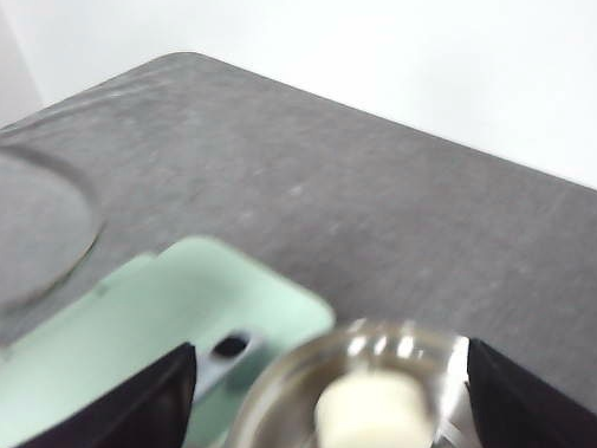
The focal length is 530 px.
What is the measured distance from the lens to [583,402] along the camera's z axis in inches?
16.15

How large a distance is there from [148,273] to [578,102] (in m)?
0.48

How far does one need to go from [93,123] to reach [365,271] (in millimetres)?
476

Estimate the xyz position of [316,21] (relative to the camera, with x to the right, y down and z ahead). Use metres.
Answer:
(0.025, -0.280, 0.744)

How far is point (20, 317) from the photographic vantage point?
1.687 ft

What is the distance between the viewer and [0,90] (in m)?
1.32

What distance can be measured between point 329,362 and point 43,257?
401 mm

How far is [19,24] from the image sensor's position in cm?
130.0

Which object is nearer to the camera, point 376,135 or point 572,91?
point 572,91

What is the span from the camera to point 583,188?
607 millimetres

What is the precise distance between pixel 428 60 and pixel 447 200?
186mm

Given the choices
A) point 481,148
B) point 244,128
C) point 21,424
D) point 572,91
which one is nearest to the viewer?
point 21,424

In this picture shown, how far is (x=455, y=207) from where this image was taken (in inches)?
23.56

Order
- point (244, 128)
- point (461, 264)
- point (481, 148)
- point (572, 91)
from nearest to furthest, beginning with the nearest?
1. point (461, 264)
2. point (572, 91)
3. point (481, 148)
4. point (244, 128)

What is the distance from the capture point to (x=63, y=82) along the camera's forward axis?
1310mm

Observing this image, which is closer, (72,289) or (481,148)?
(72,289)

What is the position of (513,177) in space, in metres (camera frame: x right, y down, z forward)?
(0.259, -0.056, 0.632)

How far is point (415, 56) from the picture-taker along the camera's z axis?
2.212 feet

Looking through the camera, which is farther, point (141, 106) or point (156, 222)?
point (141, 106)

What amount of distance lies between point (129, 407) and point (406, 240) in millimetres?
493

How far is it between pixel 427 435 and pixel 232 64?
2.468 feet

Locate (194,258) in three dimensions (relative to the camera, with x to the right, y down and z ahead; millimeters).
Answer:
(-83, 28, 432)

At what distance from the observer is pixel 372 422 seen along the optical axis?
0.916 feet
